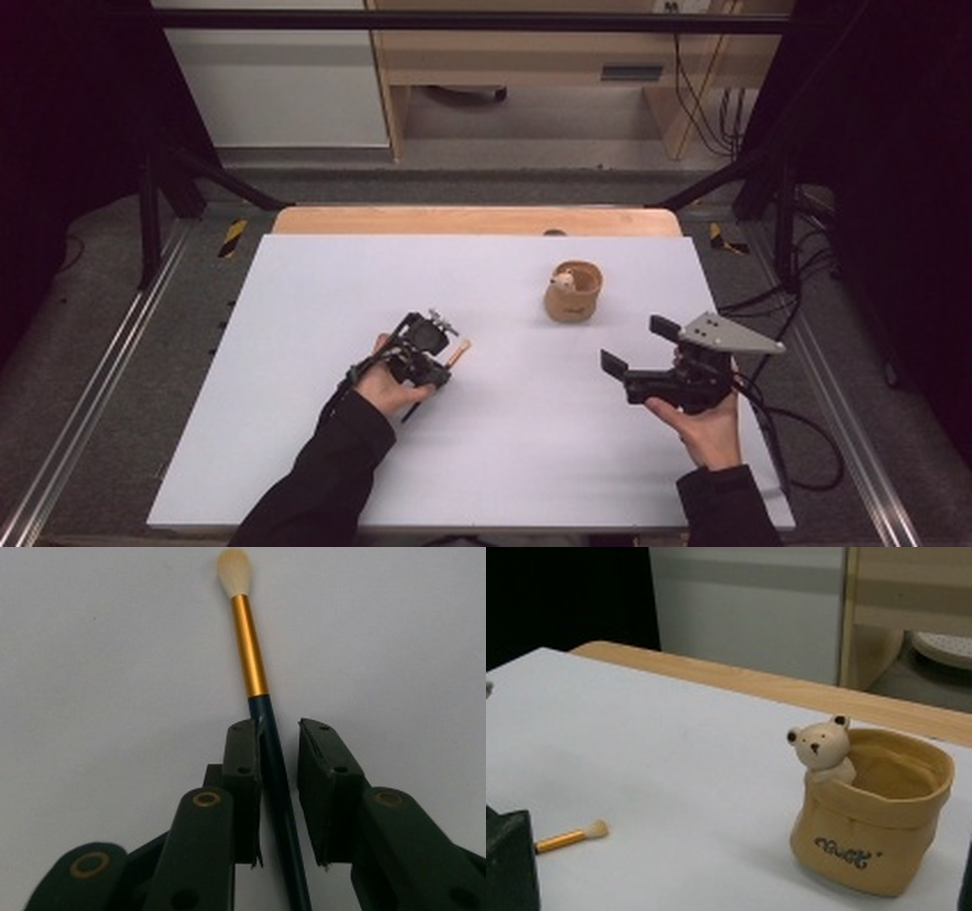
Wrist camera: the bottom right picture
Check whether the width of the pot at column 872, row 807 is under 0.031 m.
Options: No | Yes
No
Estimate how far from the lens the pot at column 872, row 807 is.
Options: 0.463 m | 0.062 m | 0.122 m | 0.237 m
0.237 m
